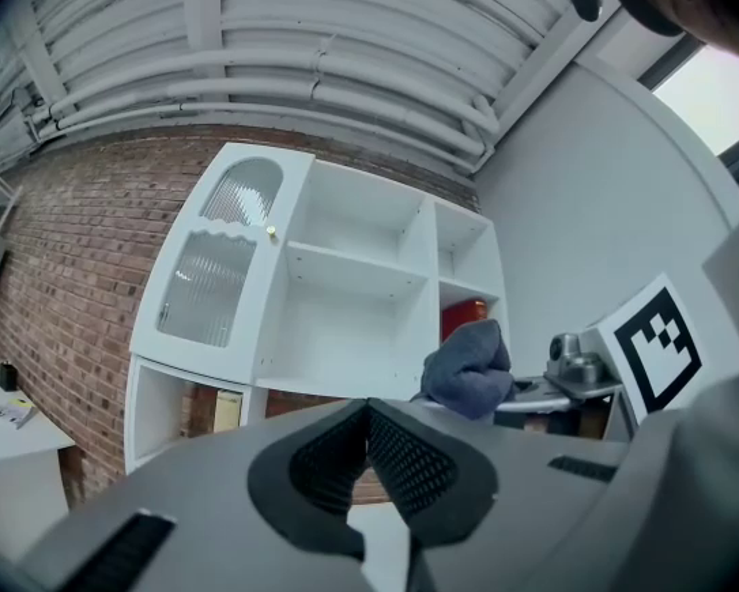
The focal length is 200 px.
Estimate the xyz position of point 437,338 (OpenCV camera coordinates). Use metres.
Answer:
(0.174, 0.108, 0.505)

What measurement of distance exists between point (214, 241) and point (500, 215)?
1.378 meters

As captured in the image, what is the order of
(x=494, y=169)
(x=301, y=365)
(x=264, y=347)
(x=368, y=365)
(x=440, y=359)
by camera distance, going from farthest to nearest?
1. (x=494, y=169)
2. (x=368, y=365)
3. (x=301, y=365)
4. (x=264, y=347)
5. (x=440, y=359)

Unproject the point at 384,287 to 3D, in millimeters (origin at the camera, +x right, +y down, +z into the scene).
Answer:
(48, -26, 653)

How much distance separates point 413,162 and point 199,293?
135.1 cm

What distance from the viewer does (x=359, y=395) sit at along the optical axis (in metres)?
0.410

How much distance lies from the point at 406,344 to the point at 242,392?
45.4cm

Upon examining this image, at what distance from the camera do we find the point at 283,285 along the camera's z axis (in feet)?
1.820

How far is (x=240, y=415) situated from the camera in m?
0.329

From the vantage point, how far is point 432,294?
1.776 ft

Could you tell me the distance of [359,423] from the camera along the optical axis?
0.096 m

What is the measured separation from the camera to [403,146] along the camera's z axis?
3.948 feet

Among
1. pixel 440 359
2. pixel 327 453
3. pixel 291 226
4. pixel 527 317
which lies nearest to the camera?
pixel 327 453

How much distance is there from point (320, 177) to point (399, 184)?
262 millimetres

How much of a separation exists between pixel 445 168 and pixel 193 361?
166.6cm

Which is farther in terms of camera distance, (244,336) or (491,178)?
(491,178)

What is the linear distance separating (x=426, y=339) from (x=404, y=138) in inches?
44.57

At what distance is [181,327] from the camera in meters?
0.337

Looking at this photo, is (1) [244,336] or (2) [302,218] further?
(2) [302,218]

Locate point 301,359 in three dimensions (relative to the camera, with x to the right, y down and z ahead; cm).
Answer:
(-21.6, 20.4, 61.9)

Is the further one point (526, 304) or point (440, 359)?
point (526, 304)

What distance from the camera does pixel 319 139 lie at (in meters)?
1.028

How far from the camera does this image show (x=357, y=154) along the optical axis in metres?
1.068
